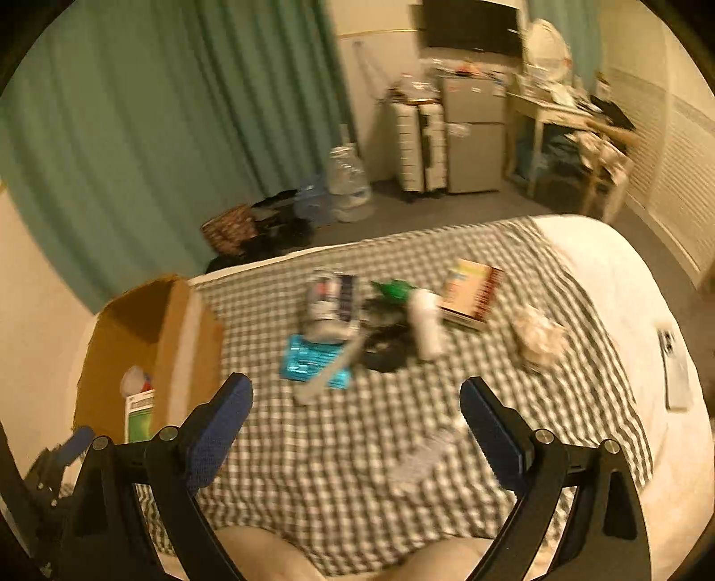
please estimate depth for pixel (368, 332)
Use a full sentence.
The depth of pixel (368, 332) is 40 cm.
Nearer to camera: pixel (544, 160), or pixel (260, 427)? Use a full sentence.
When pixel (544, 160) and pixel (260, 427) are compared by distance to the camera, the closer is pixel (260, 427).
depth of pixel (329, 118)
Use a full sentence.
Looking through the camera, pixel (329, 118) is about 160 cm away.
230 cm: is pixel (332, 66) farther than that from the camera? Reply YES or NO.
NO
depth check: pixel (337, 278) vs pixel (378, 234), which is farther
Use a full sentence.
For pixel (337, 278) versus pixel (378, 234), the deeper object is pixel (378, 234).
